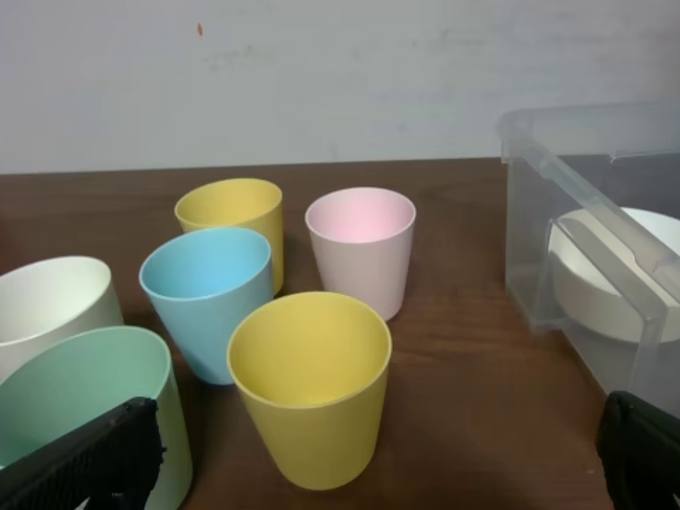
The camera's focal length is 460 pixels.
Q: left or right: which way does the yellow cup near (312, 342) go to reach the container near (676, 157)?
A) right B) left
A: A
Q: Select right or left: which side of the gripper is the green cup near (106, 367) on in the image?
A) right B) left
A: B
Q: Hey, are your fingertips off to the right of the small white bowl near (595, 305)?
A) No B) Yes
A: A
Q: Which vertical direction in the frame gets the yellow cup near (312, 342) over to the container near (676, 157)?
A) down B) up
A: B
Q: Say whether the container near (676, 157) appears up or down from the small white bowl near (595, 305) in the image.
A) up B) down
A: A
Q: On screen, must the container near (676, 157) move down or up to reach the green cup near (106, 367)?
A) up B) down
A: B
